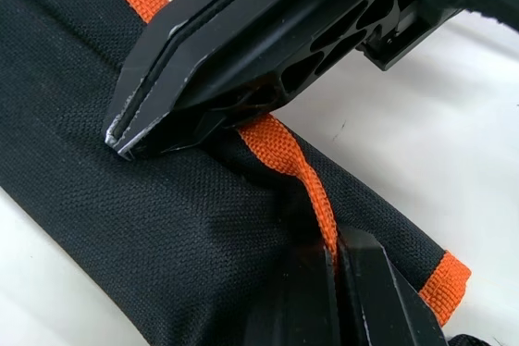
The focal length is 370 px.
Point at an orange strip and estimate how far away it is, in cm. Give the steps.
Location: (442, 292)
Endpoints: (429, 278), (461, 299)
Size in pixels = √((461 - 429)² + (299 - 278)²) = 38 px
Real size ≈ 1.0 cm
Distance from the camera = focal length × real size / size in pixels = 370 × 1.0 / 38 = 9.7 cm
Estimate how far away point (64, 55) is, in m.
0.099
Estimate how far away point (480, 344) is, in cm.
9.1
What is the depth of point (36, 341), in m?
0.089
